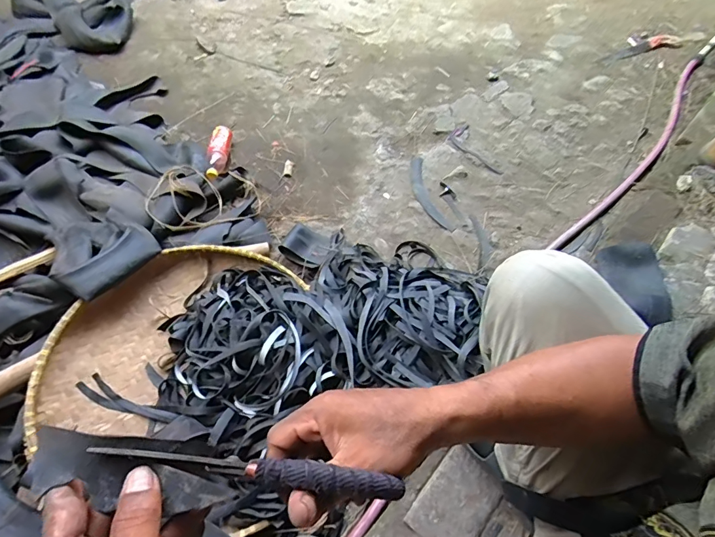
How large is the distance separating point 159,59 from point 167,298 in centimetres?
89.7

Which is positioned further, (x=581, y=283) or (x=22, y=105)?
(x=22, y=105)

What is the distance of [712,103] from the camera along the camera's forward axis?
1342 millimetres

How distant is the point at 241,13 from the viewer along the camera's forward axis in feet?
4.859

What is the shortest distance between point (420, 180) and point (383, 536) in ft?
2.760

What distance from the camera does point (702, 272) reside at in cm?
93.3

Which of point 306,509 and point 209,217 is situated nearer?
point 306,509

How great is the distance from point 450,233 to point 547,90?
0.667 meters

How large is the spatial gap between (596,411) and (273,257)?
825 mm

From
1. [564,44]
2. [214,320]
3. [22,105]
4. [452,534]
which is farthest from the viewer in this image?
[564,44]

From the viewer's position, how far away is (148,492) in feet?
0.833

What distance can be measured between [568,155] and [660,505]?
3.468 feet

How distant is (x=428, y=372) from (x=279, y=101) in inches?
37.37

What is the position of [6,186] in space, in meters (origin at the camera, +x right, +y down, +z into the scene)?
(-0.769, -0.180, 0.928)

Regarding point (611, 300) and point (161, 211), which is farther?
point (161, 211)

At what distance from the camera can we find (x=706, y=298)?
2.937 ft

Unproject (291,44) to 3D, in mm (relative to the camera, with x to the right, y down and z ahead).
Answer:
(-221, -745, 1412)

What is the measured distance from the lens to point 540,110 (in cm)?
132.3

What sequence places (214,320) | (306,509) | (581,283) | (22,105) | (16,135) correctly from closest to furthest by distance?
(306,509) < (581,283) < (214,320) < (16,135) < (22,105)

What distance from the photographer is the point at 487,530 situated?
0.667 metres

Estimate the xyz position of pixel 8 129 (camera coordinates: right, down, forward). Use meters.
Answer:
(-0.855, -0.341, 1.038)

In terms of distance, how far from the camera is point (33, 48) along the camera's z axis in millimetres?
1273

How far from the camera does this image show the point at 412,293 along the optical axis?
0.873 metres
